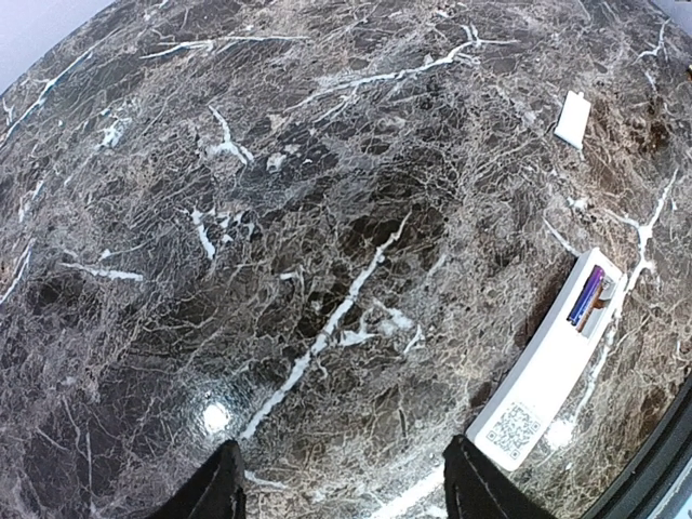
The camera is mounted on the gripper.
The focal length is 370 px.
Range to the spot at 549,385? Around 0.180 metres.
Work out which of the spot at 396,492 and the spot at 41,367 is closer to the camera. The spot at 396,492.
How distant is the spot at 396,492 from the spot at 586,311? Around 0.159 metres.
Length of the straight line joining the spot at 41,367 and the spot at 274,201? Around 0.226 metres.
Tell me how far into the scene the spot at 76,193 sits, measured from the camera. Around 0.256 metres.
Range to the spot at 586,311? Around 0.193 metres.
What's the straight distance from the spot at 549,385 over to the spot at 76,193? Around 0.373 metres.
From this vantage point, how far off is the spot at 274,201? Around 0.242 metres.
